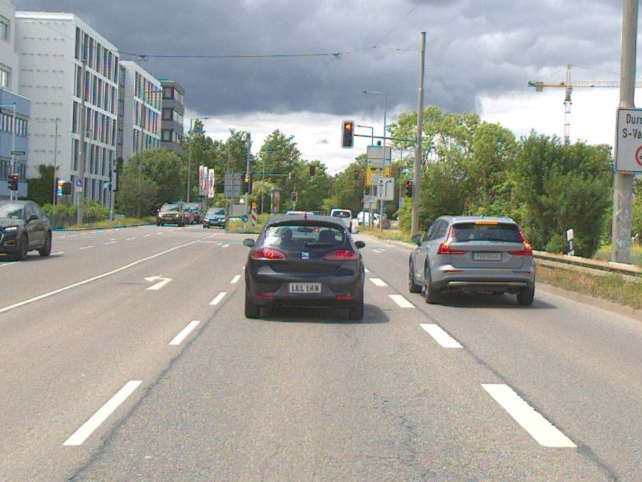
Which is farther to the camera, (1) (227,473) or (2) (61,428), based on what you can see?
(2) (61,428)

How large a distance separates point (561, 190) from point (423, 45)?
36489mm

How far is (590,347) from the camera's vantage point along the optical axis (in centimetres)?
1420

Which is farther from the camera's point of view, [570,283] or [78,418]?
[570,283]

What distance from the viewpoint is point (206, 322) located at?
1668 centimetres

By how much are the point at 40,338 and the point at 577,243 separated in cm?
1650

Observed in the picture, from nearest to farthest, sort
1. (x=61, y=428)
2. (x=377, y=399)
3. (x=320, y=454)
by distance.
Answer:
1. (x=320, y=454)
2. (x=61, y=428)
3. (x=377, y=399)

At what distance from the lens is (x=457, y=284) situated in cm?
1972

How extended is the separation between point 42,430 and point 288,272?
8134mm

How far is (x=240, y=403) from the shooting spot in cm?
982

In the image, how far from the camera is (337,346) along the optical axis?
13988 millimetres

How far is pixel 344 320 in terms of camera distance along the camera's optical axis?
17451 millimetres

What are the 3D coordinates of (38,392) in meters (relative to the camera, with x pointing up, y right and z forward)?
(-1.21, -2.38, 10.26)

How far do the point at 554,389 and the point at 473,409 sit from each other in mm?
1488

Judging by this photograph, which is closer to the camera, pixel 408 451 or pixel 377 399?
pixel 408 451

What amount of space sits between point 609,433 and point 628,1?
55.9ft

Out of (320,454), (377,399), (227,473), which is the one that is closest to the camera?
(227,473)

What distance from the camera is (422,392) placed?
1054 centimetres

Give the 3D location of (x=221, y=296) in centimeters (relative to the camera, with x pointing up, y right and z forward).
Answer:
(-96, -183, 2210)

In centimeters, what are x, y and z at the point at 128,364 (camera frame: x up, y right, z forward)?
(-118, -193, 1218)

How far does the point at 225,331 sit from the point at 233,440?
24.4ft

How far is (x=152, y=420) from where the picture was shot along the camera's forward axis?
894 cm

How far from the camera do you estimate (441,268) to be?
65.5 feet
